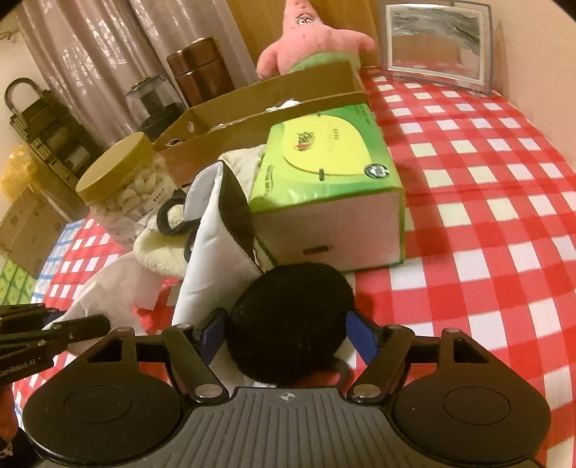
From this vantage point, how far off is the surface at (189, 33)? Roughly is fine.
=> Approx. 103cm.
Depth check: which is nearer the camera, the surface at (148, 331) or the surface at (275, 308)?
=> The surface at (275, 308).
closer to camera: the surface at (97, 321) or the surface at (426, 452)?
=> The surface at (426, 452).
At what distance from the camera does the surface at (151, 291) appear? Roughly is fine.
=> Approx. 23cm.
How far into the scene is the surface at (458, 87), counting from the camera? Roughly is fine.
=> Approx. 33cm.
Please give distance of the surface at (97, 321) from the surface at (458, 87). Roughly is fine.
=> Approx. 57cm.
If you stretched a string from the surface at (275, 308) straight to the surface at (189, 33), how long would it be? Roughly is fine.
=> Approx. 158cm.
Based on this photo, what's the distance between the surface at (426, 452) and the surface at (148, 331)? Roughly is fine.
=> Approx. 26cm.
